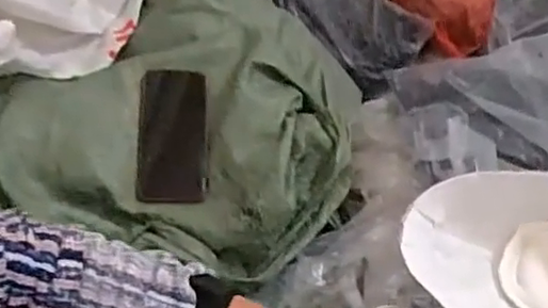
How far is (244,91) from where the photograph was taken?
82.2 cm

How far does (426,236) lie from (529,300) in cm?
9.0

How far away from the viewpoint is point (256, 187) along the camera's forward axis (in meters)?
0.776

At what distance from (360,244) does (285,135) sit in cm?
15.1

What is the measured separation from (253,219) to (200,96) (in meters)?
0.191

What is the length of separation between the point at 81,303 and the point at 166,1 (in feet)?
2.110

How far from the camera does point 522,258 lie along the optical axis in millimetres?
482

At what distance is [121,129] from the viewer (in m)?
0.864

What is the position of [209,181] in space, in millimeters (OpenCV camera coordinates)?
(-75, 33, 819)

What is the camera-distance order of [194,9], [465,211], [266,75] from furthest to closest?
[194,9] → [266,75] → [465,211]

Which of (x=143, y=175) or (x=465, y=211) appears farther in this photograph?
(x=143, y=175)

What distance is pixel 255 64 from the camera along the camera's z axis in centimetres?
81.9

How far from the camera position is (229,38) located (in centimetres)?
87.8

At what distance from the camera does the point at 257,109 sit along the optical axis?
2.695 ft

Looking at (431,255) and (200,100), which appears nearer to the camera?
(431,255)

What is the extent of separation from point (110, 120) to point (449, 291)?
52.9 cm

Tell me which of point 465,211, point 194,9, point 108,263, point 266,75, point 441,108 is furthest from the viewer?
point 194,9

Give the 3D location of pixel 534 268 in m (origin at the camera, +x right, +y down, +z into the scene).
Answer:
(0.191, 0.083, 0.478)

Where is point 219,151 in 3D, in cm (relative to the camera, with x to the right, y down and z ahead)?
(-6.4, -0.2, 82.3)

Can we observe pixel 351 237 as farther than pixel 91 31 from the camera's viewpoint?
No

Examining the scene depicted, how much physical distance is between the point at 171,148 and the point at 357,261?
26.5 cm

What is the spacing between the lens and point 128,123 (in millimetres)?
869

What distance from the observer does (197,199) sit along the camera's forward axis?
0.812 metres
